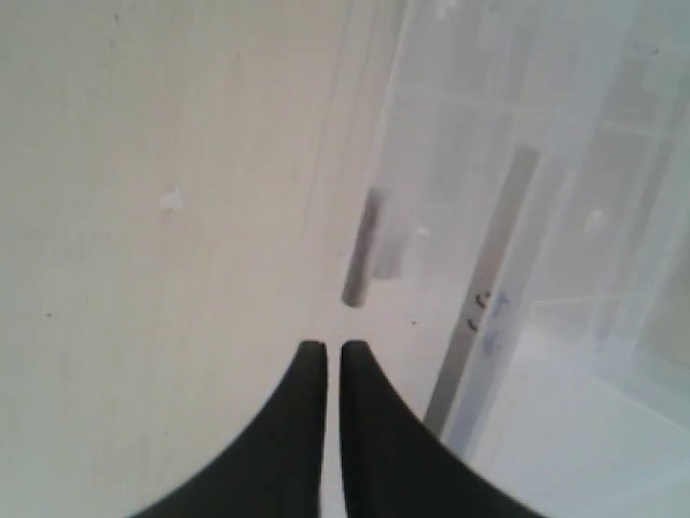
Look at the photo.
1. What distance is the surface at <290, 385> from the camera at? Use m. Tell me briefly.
Relative to the camera, the surface at <290, 385> sits at a depth of 0.094m.
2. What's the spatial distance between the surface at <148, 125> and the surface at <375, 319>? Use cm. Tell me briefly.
The surface at <375, 319> lies at a distance from the surface at <148, 125> of about 20.8cm.
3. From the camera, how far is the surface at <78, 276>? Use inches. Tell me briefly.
Seen from the camera, the surface at <78, 276> lies at a depth of 8.5in.
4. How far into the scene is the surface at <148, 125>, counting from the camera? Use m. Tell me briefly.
The distance between the lens and the surface at <148, 125> is 0.216m.
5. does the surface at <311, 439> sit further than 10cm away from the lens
No
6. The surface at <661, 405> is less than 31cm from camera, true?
No
